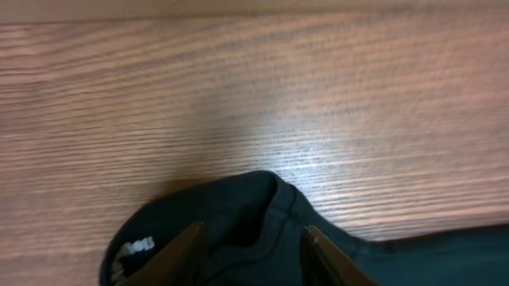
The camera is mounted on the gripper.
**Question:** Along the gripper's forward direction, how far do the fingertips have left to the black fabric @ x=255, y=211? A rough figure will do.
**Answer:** 3 inches

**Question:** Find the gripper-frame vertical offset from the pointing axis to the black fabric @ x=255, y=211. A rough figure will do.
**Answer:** down 2 inches

